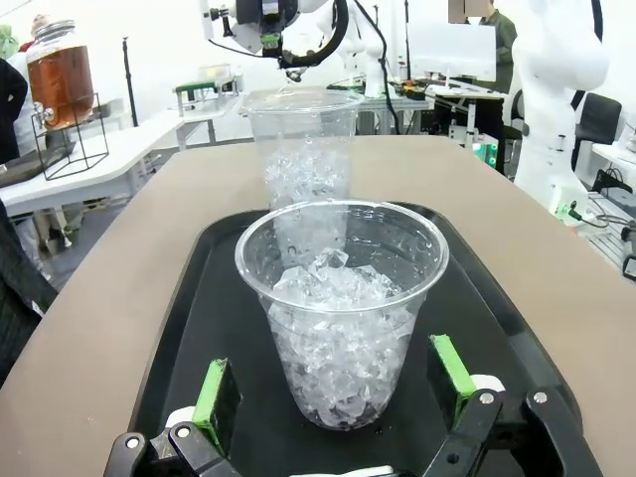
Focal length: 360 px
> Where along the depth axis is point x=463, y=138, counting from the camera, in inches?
89.5 inches
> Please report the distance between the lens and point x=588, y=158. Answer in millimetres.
2410 millimetres
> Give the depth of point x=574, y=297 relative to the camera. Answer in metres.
0.268 metres
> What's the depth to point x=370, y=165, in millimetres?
559 millimetres
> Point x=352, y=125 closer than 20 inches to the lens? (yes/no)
yes
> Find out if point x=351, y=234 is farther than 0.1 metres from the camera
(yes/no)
yes
